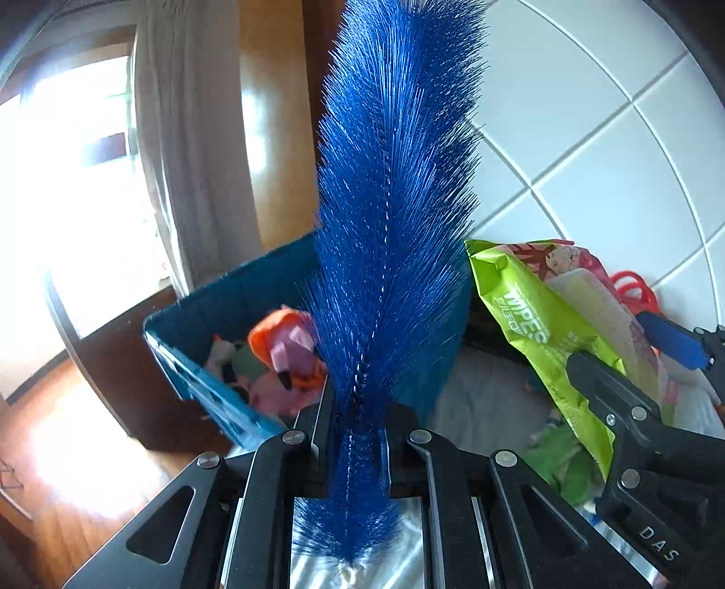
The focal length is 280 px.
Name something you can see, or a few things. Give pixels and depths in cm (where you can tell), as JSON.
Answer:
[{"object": "long blue bristle brush", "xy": [394, 227]}, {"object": "green cloth", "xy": [562, 458], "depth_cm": 34.5}, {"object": "wipes pack", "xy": [535, 317], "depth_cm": 11.8}]

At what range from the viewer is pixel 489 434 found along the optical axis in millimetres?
468

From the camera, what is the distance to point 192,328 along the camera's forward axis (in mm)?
427

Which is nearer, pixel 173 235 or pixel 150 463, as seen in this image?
pixel 173 235

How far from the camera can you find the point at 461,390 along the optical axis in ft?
1.91

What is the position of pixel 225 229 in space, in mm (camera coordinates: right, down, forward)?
(-701, -425, 1321)

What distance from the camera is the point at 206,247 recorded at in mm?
1305

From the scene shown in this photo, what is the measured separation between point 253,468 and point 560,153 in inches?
29.92

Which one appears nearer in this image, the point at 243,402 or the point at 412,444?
the point at 412,444

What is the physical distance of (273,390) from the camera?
37.7 centimetres

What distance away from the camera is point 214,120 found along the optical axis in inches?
39.83

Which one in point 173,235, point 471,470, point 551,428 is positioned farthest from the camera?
point 173,235

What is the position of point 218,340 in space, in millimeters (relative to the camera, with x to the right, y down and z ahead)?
(-254, 56, 463)

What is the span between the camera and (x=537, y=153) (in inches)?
19.13

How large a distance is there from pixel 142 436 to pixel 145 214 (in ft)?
4.24

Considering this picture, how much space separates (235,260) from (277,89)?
3.194 ft

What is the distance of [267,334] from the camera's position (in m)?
0.38

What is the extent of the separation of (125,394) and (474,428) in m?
1.61
